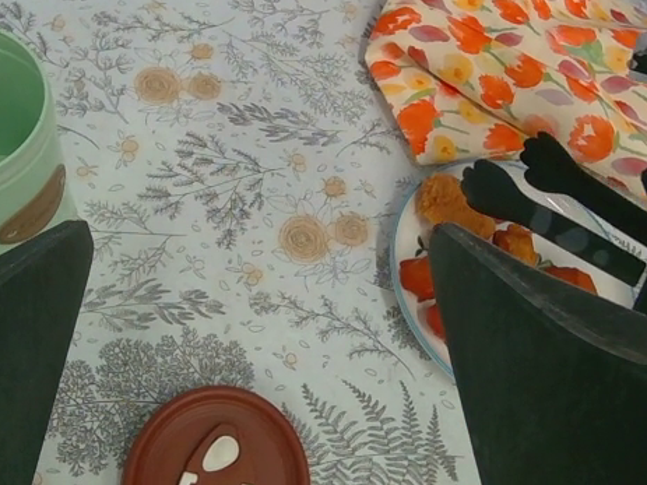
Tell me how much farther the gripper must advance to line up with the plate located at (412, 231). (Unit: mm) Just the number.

181

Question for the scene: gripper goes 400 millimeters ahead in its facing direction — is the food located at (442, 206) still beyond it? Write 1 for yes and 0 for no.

0

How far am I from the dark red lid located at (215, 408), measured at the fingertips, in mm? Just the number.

272

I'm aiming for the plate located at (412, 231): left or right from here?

right

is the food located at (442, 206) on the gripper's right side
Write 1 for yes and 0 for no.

1

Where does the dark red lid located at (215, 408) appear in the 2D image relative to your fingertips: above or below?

below

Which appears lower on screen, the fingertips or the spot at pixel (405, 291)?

the spot at pixel (405, 291)

